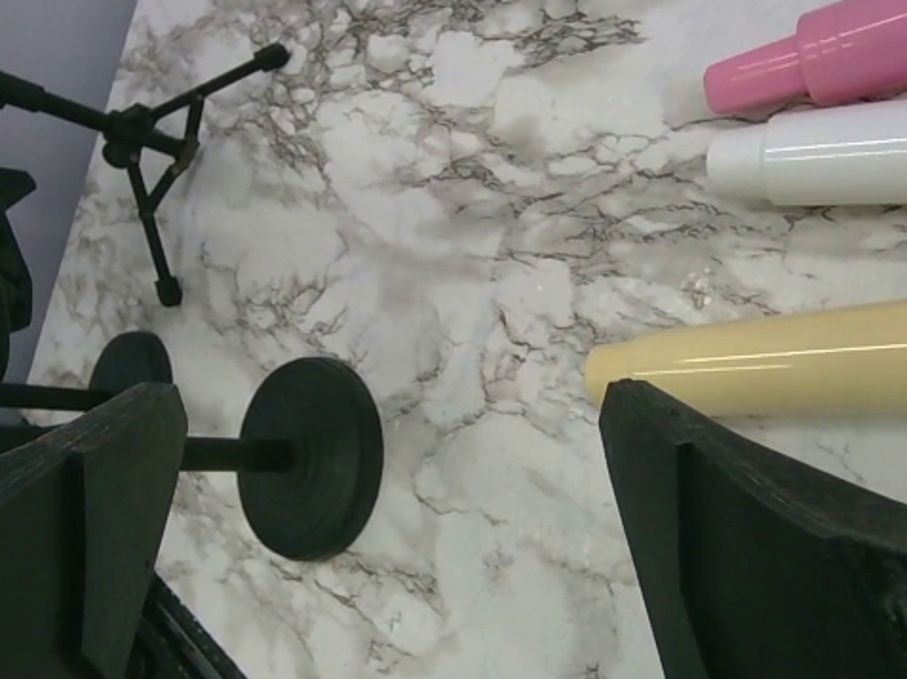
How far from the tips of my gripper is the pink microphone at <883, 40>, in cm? Roughly 19.7cm.
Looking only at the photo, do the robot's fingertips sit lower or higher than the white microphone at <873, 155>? The robot's fingertips are lower in the photo.
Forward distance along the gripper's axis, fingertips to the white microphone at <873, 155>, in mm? 96mm forward.
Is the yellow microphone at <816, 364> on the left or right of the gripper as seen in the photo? My answer: right.
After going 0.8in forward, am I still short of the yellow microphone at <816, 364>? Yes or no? yes
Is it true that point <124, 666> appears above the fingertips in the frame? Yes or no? No.
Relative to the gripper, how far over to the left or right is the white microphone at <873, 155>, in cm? It's 14.4cm to the right.
